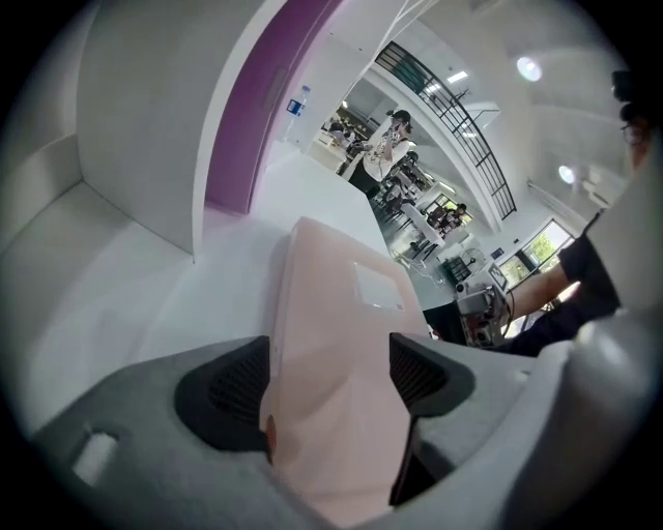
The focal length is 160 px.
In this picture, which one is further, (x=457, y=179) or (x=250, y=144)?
(x=457, y=179)

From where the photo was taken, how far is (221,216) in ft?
0.586

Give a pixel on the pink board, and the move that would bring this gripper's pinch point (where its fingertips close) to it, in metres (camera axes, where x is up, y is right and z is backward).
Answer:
(337, 342), offset (-0.008, -0.003, 0.000)

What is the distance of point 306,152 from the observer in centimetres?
63.0

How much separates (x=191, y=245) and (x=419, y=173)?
5.019 metres

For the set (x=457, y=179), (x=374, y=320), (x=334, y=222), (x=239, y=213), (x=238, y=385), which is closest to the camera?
(x=238, y=385)

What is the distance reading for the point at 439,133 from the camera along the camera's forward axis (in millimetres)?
2810

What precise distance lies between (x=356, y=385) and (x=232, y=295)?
0.133 meters

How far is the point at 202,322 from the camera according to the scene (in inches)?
4.03

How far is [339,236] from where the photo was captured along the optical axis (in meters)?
0.178

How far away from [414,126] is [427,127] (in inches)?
15.91

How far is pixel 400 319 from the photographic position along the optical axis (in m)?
0.150

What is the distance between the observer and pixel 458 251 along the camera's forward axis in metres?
4.103

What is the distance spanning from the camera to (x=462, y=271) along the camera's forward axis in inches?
152.49

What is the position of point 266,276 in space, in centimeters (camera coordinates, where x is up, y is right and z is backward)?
(-1.8, -7.2, -16.9)

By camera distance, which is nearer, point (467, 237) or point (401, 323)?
point (401, 323)

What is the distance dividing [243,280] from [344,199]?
451mm

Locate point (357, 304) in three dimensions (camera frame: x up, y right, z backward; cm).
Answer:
(-3.9, 2.4, -13.5)
